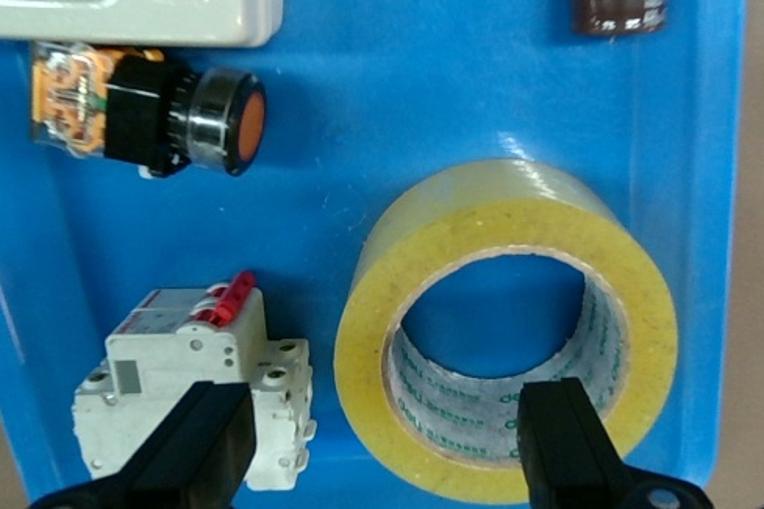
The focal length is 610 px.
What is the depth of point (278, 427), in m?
0.216
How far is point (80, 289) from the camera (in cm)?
23.3
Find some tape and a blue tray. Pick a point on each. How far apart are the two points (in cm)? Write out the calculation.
Tape: pixel (439, 427), depth ~ 21.7 cm
Blue tray: pixel (425, 25), depth ~ 20.8 cm
Gap across the image ~ 14.2 cm
Depth gap = 21.7 - 20.8 = 0.9 cm
Distance = sqrt(gap across the image**2 + depth gap**2) = sqrt(14.2**2 + 0.9**2) = 14.2 cm
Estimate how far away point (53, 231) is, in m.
0.223
